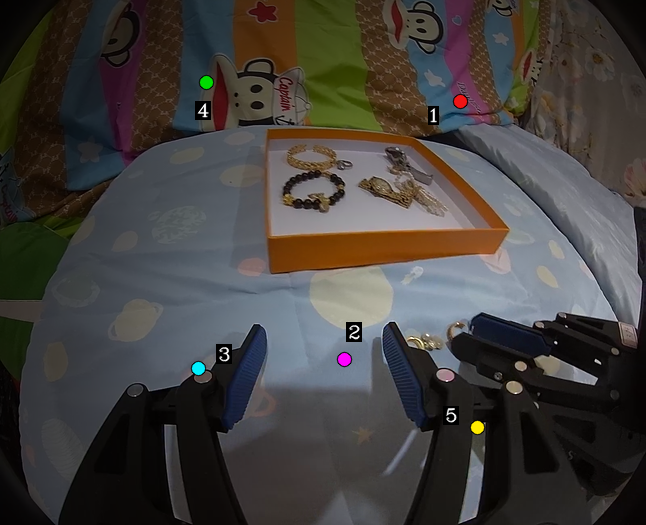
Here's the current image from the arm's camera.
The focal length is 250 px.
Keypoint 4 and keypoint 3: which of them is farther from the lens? keypoint 4
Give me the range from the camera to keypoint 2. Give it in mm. 128
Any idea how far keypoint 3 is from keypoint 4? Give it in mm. 480
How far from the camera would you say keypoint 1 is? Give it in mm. 471
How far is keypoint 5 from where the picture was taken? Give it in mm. 99
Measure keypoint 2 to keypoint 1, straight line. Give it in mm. 678
